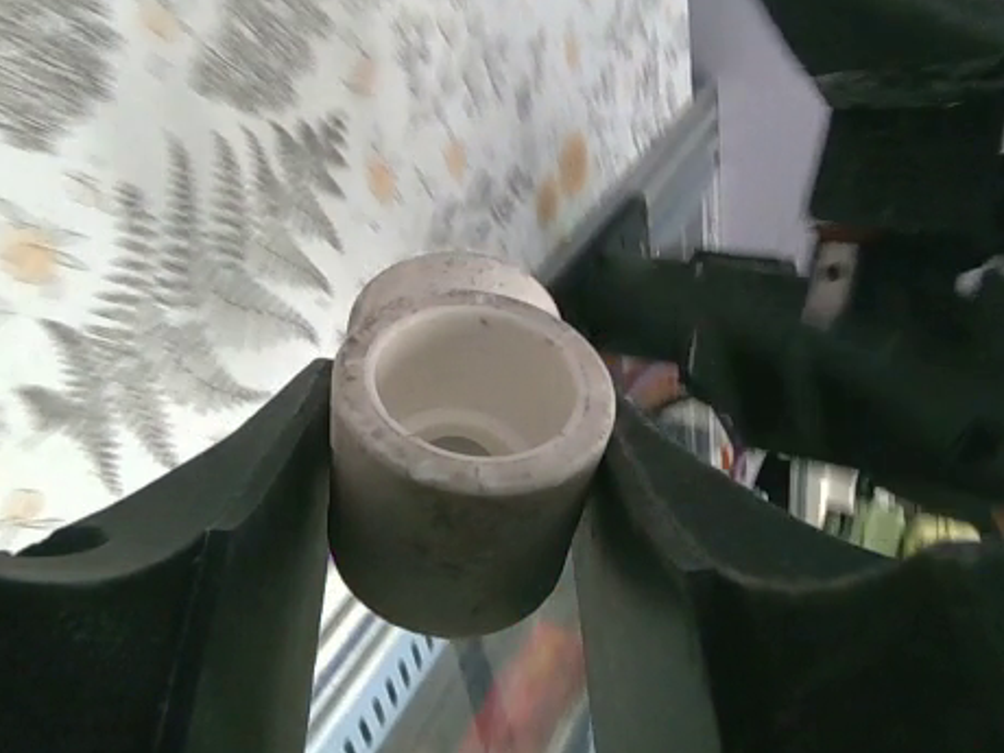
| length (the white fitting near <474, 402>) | 47 millimetres |
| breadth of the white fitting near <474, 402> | 33 millimetres |
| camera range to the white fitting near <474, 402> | 123 millimetres |
